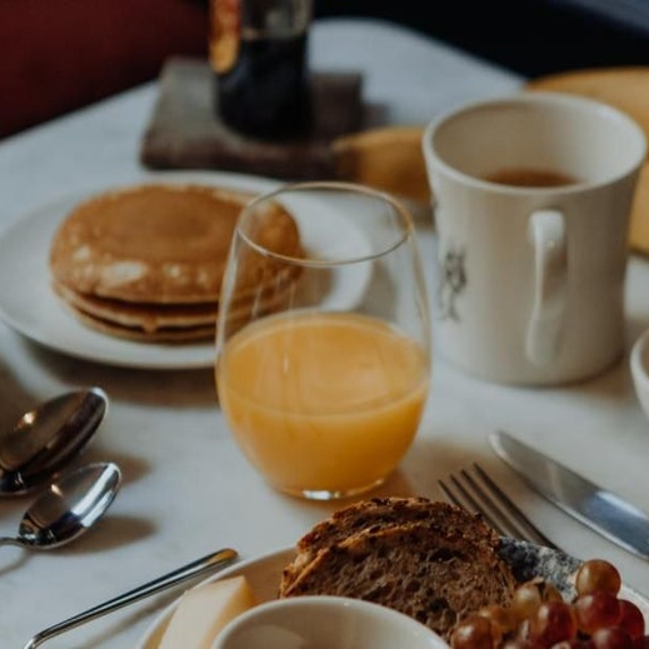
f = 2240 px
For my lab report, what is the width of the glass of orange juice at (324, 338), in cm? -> 7.1 centimetres
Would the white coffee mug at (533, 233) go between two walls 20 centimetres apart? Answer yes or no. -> yes
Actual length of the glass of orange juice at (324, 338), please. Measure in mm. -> 107 millimetres
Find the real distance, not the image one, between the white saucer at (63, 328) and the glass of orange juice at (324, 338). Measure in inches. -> 5.5 inches
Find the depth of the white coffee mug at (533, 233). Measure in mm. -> 796 millimetres
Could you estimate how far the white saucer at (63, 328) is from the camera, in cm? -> 84.4 centimetres
